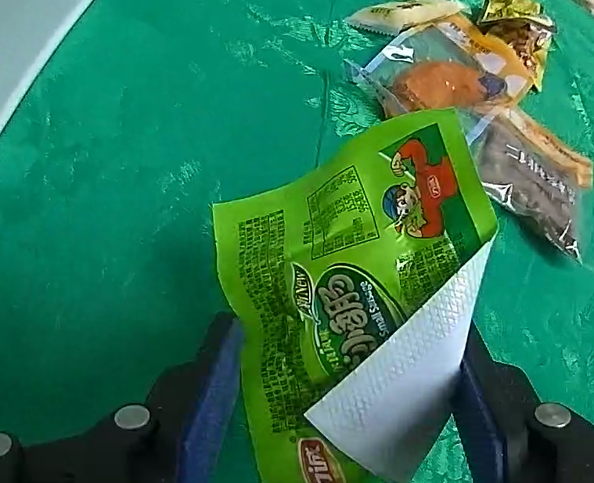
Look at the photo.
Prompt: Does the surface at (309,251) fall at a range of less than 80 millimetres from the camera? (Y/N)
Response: N

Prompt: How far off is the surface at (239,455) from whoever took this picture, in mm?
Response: About 153 millimetres

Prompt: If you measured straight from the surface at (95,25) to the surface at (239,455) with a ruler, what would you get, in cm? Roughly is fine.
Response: About 22 centimetres

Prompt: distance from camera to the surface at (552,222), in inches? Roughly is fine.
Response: About 10 inches

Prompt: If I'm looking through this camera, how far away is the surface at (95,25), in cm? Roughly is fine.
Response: About 23 centimetres

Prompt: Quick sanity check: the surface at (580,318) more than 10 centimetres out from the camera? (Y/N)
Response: Y

